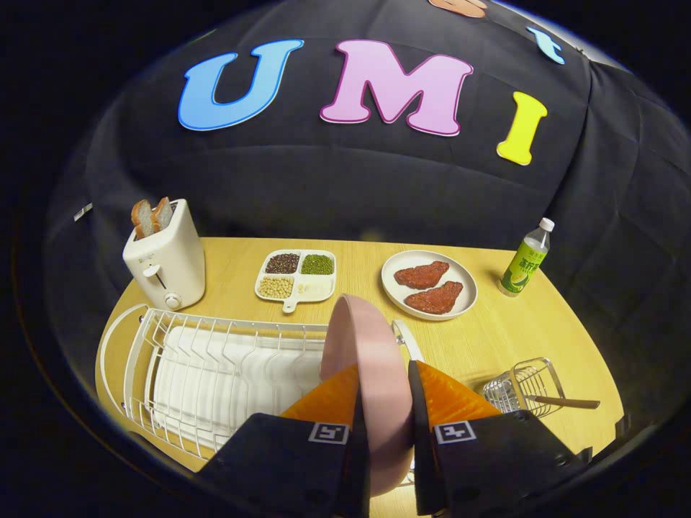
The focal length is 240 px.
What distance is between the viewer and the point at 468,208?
0.619 meters

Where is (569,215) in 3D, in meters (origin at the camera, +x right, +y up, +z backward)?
(0.858, 0.219, -0.594)

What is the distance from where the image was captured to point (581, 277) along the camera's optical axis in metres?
0.568

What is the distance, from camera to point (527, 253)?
0.367 m

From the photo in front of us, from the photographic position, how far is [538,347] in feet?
1.014

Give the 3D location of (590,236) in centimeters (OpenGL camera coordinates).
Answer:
(89.7, 11.8, -51.3)

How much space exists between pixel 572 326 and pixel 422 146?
2.069 feet

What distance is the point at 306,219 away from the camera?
0.599 m

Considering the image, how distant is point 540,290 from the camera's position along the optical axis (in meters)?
0.449

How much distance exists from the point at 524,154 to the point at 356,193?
0.543 meters

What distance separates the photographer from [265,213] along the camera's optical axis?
574mm

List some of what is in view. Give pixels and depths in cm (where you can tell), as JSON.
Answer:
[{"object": "wire basket", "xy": [527, 388]}, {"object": "pink plate", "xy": [366, 360]}, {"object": "bottle", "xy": [525, 261], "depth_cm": 37.5}, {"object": "white dish rack", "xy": [214, 367], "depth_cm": 28.0}, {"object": "toaster", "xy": [167, 262]}, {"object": "spoon", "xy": [563, 403]}]

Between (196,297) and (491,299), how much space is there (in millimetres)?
601

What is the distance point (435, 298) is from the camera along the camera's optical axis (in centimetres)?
40.5

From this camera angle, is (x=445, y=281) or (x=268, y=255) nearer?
(x=445, y=281)

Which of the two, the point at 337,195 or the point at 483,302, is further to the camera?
the point at 337,195

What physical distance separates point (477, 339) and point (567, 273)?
28.93 inches

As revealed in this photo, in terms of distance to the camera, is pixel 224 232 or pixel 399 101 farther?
pixel 224 232
